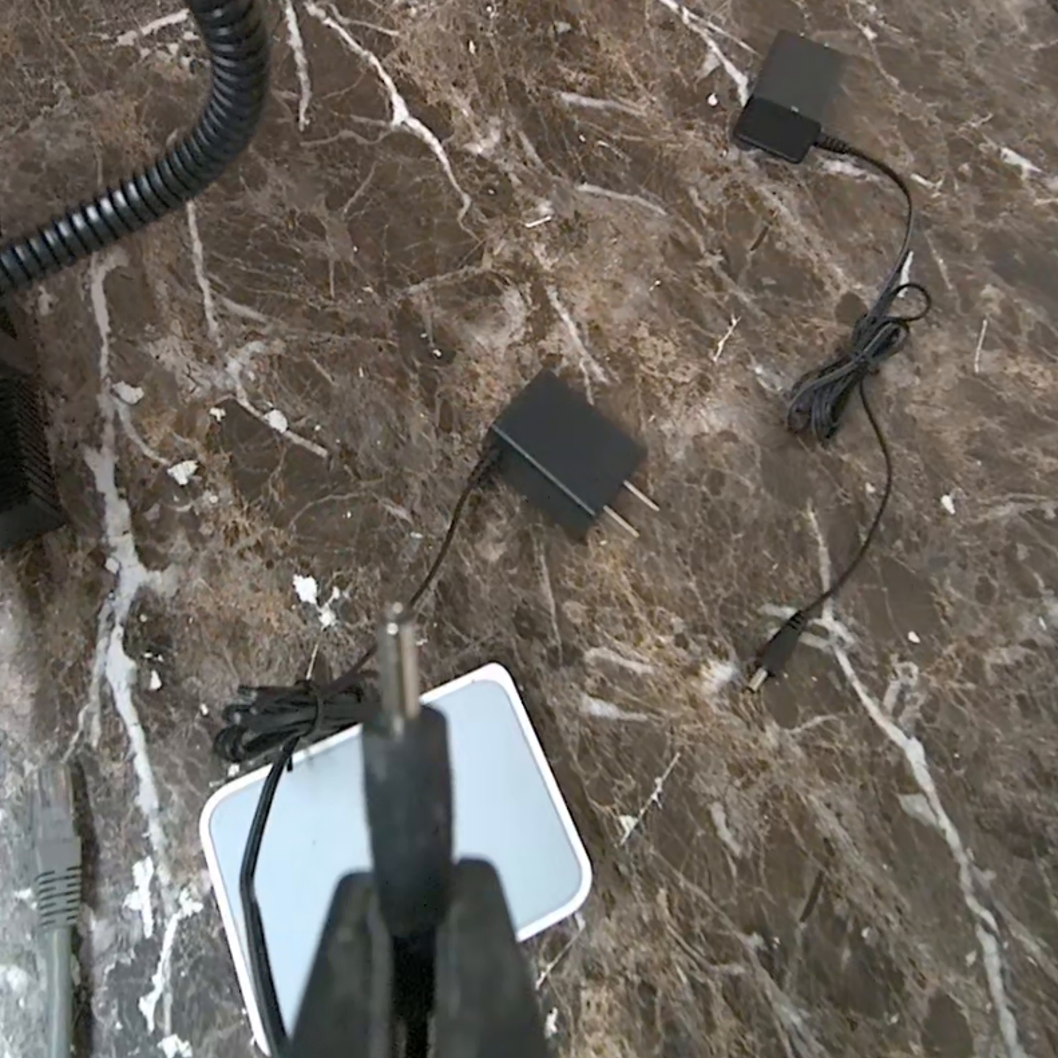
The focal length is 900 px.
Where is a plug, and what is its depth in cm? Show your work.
Location: (566, 451)
Opposite edges: (539, 509), (610, 420)
Size in the image = sqrt((610 - 539)^2 + (509 - 420)^2) = 114 px
Real size ≈ 4.0 cm
Distance = focal length * real size / size in the image = 900 * 4.0 / 114 = 31.6 cm
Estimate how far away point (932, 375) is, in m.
0.382
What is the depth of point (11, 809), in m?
0.283
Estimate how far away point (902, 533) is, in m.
0.348
